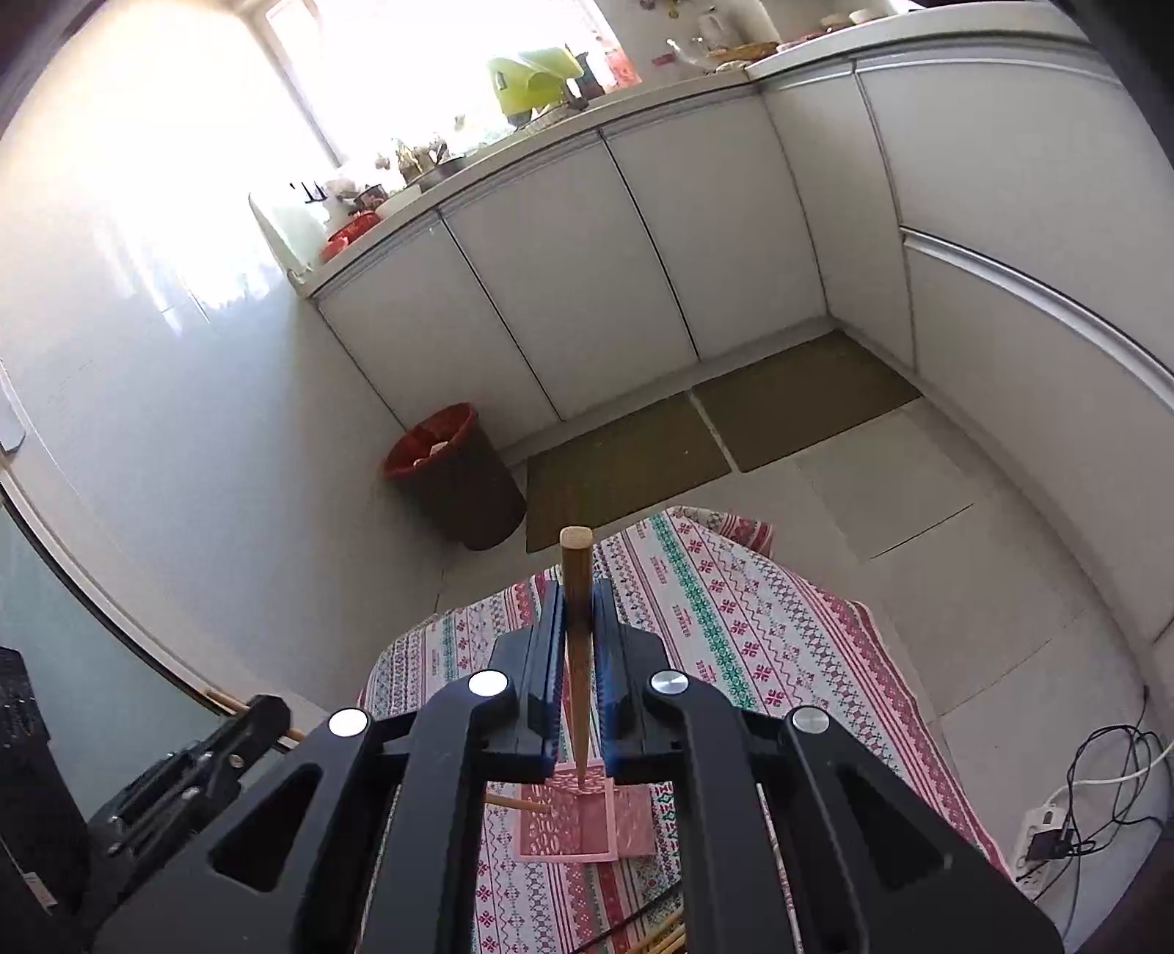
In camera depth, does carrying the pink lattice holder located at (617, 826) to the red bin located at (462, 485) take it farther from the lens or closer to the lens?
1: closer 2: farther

2

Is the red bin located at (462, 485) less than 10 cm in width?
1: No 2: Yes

1

